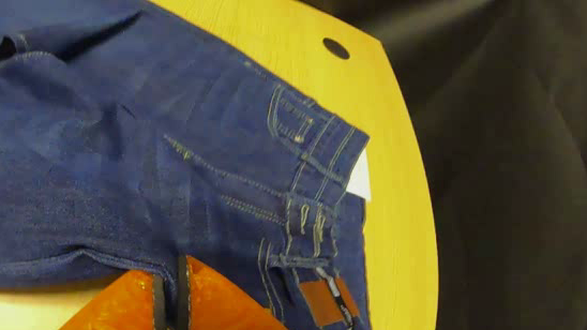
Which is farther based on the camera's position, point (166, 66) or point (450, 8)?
point (450, 8)

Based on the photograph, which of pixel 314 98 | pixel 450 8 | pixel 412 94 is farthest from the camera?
pixel 412 94

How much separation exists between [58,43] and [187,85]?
0.136 metres

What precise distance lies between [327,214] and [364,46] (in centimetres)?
46.1

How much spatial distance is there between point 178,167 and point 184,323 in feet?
0.550

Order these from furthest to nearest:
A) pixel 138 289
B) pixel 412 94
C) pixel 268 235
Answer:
pixel 412 94, pixel 268 235, pixel 138 289

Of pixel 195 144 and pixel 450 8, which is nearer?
pixel 195 144

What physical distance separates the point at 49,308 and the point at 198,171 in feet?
0.514

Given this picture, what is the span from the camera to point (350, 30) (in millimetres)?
666

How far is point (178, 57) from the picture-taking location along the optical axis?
336 mm

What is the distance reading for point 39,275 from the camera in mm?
143

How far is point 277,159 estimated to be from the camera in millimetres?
321

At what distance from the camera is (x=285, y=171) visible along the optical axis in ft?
1.035

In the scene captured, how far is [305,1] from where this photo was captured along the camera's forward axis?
2.248 feet

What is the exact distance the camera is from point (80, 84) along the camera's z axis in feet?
0.778

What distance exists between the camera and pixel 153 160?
239 millimetres

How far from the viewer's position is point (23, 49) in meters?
0.207

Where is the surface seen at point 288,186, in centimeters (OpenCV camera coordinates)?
(-0.4, 2.2, 30.6)

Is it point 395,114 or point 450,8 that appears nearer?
point 395,114

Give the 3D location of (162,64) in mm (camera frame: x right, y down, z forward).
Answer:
(-129, -115, 318)

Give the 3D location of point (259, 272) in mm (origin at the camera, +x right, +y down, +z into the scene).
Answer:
(-18, 84, 229)

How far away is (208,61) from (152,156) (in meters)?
0.168

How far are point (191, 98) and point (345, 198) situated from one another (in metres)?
0.186
